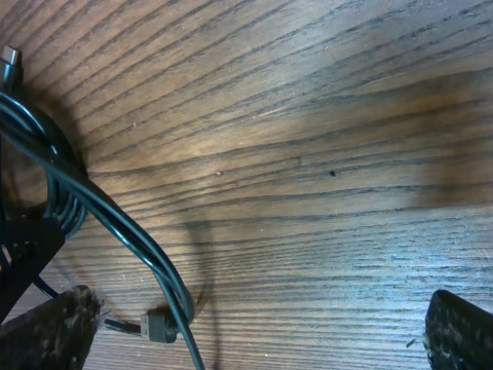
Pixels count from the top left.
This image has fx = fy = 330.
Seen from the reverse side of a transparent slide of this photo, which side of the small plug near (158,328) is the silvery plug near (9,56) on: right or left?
right

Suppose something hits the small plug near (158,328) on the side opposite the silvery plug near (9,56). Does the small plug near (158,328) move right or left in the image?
left

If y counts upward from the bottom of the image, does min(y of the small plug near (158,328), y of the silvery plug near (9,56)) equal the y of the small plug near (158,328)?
yes

